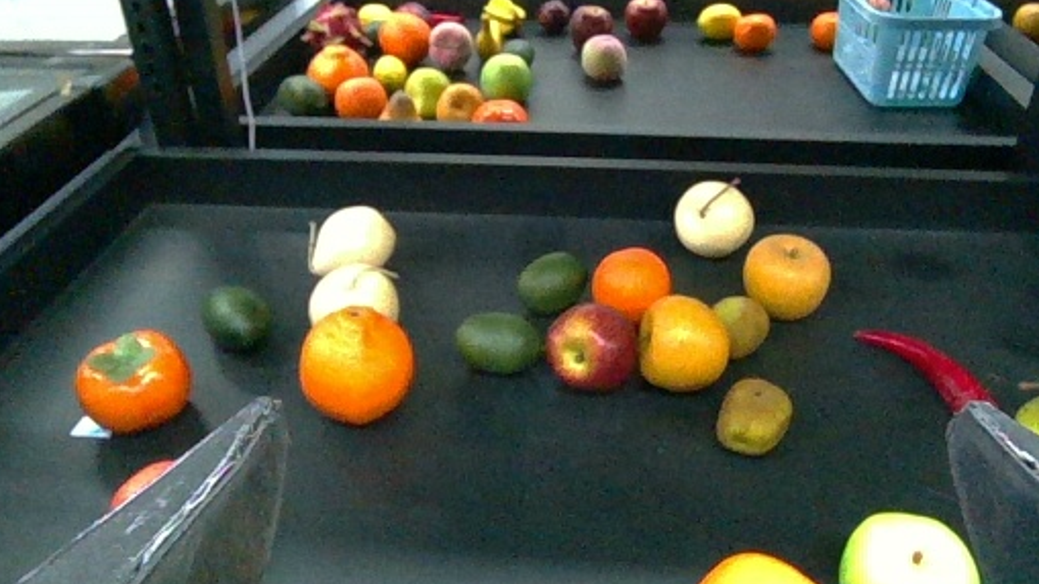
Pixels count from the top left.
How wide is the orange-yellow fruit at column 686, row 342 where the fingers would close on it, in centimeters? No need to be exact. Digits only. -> 8
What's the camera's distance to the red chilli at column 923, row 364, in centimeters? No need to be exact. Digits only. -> 75
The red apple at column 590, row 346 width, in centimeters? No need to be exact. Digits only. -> 8
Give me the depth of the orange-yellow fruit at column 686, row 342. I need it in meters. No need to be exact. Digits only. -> 0.71
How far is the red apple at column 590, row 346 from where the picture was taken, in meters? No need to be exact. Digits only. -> 0.71
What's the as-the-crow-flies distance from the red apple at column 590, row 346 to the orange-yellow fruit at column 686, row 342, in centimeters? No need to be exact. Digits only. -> 8
